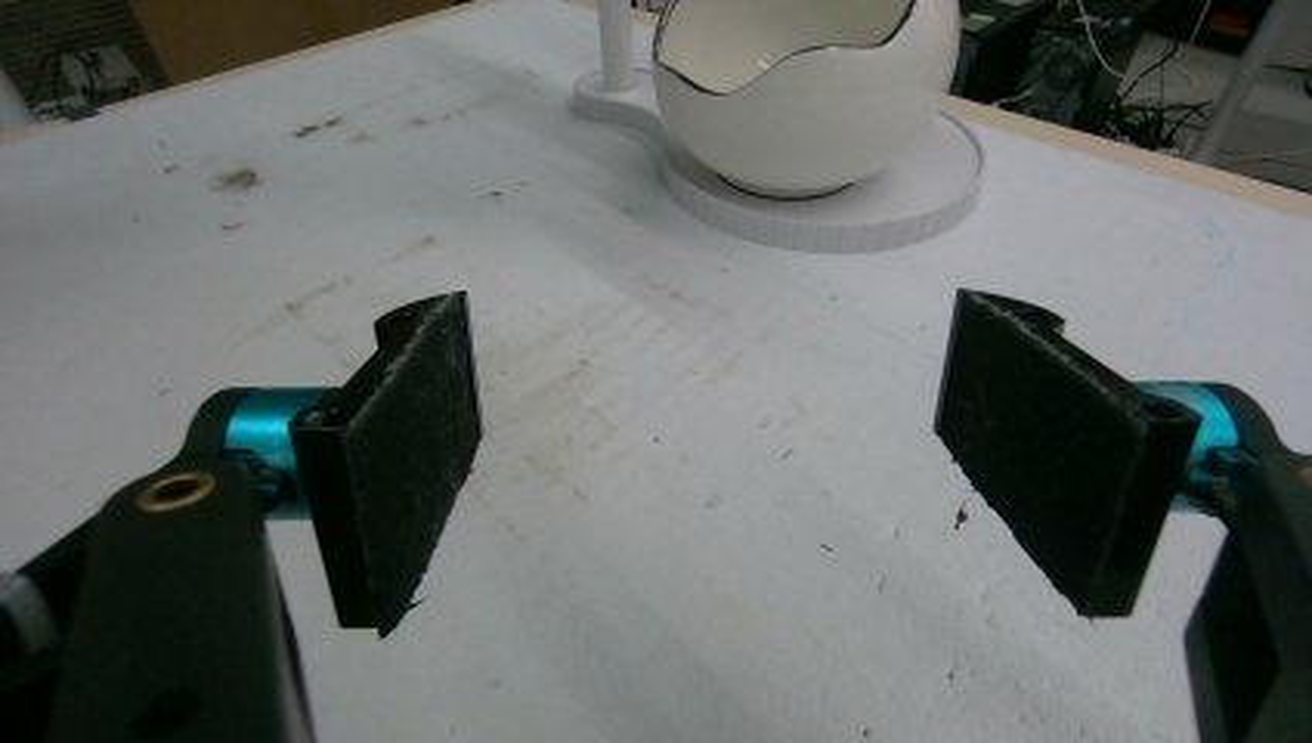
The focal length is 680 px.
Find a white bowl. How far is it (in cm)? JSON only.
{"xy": [799, 85], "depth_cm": 25.4}
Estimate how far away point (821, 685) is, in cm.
17.0
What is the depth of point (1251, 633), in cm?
6.3
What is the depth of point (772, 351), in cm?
26.1
